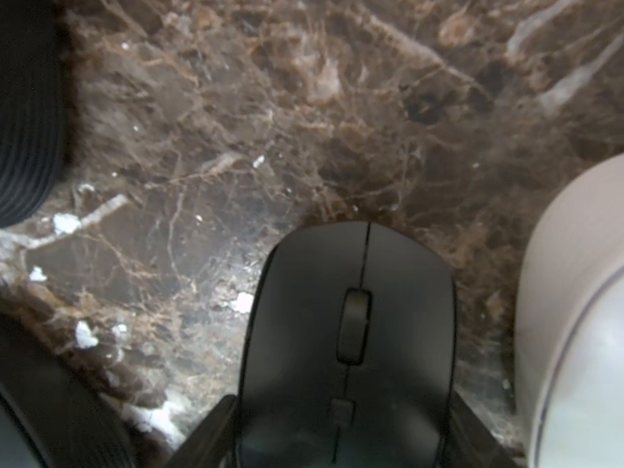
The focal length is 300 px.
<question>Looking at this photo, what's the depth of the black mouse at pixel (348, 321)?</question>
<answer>8.1 cm</answer>
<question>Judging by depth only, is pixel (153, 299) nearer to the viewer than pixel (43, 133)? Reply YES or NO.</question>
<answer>NO</answer>
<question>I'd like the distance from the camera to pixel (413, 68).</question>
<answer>7.9 cm</answer>
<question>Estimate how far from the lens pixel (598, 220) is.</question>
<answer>6.2 cm</answer>
